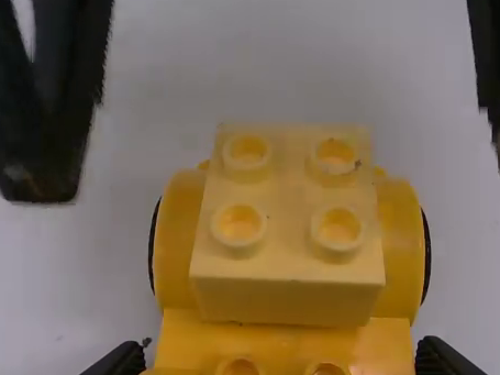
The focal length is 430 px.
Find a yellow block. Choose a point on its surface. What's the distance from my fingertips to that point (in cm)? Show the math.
Where the fingertips would meet: at (280, 363), depth ~ 9.5 cm
Yellow block: at (287, 253), depth ~ 7.4 cm
Forward = object depth - fingertip depth = 7.4 - 9.5 = -2.1 cm
Right of the fingertips ~ 0.1 cm
Down from the fingertips ~ -2.7 cm
Total distance = sqrt(forward**2 + right**2 + down**2) = sqrt((-2.1)**2 + 0.1**2 + (-2.7)**2) = 3.4 cm
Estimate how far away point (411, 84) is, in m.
0.161
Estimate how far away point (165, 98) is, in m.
0.151
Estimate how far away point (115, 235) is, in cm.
12.1
